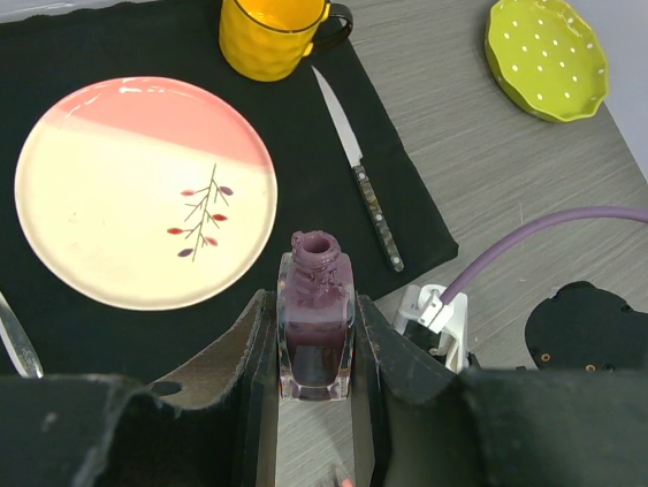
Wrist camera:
what depth is the surface at 79,81 at
Options: 39.3 cm | 22.2 cm
=> 39.3 cm
Is the surface at 388,249 or the surface at 146,229 the nearer one?
Options: the surface at 388,249 | the surface at 146,229
=> the surface at 146,229
Please tell me the depth of the surface at 633,198 as seen from the camera.
Options: 156.0 cm | 97.3 cm | 60.6 cm
=> 60.6 cm
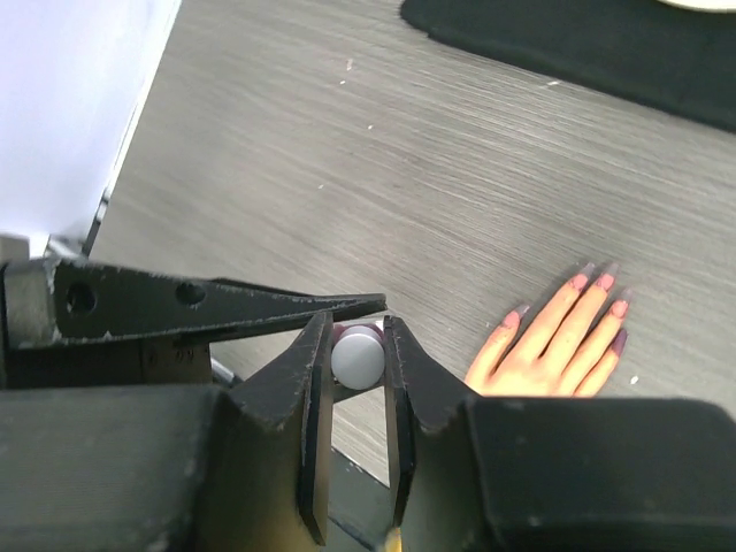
what depth is the surface at 176,64 at
Options: 86.6 cm | 30.4 cm | 51.3 cm | 18.0 cm
=> 51.3 cm
Is the surface at 225,110 or the surface at 360,205 the nearer one?
Options: the surface at 225,110 | the surface at 360,205
=> the surface at 360,205
Please tell me the depth of the surface at 104,235 as seen from the camera.
Options: 13.7 cm | 21.8 cm | 34.7 cm | 55.2 cm
=> 55.2 cm
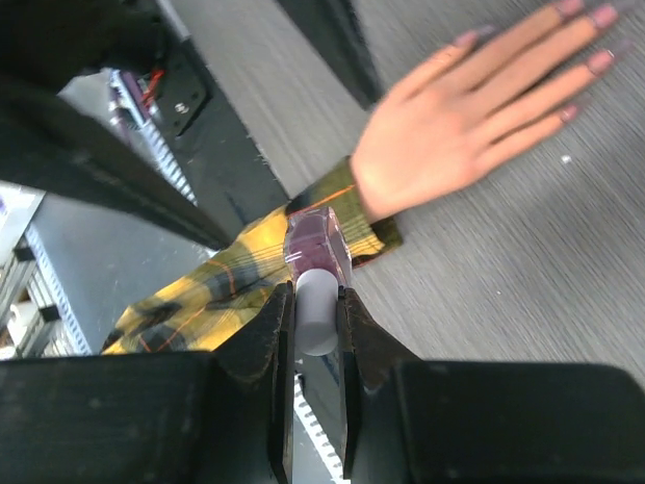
what depth is the surface at 448,255 at
Options: 29.7 cm | 51.2 cm | 17.2 cm
=> 29.7 cm
Is the surface at 431,13 or the surface at 369,465 the nearer one?
Options: the surface at 369,465 | the surface at 431,13
=> the surface at 369,465
Please tell me the depth of the surface at 531,29 as seen from the camera.
Options: 42.1 cm | 22.9 cm
=> 22.9 cm
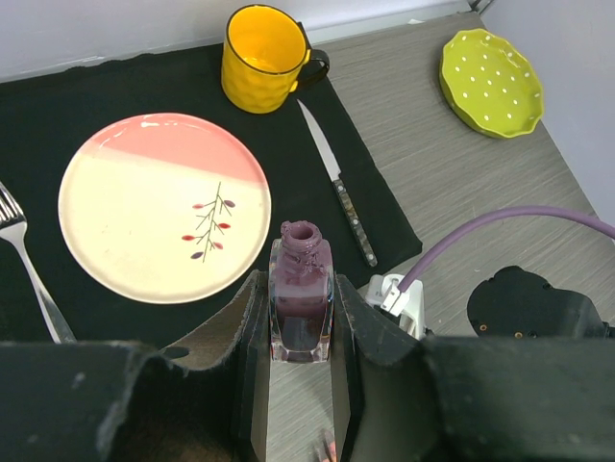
what depth is the surface at 286,271 at
Options: 8.1 cm | 11.7 cm | 5.6 cm
=> 11.7 cm
Is the surface at 75,39 or the surface at 361,24 the nearer one?
Options: the surface at 75,39 | the surface at 361,24
=> the surface at 75,39
Please tell me the depth of the surface at 206,166 as seen from the camera.
Options: 42.1 cm | 23.5 cm
=> 42.1 cm
